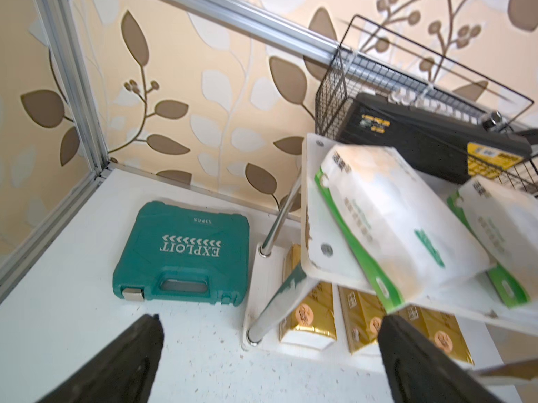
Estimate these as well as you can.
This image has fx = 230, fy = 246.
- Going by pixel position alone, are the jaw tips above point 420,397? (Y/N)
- Y.
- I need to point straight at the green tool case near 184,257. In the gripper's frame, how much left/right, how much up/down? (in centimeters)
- Go 17.5 centimeters left and 22.4 centimeters down.
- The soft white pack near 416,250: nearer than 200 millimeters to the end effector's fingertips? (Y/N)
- Y
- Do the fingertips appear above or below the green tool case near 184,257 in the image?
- In the image, the fingertips are below the green tool case near 184,257.
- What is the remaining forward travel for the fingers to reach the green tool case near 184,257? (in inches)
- Estimated 11.8 inches.
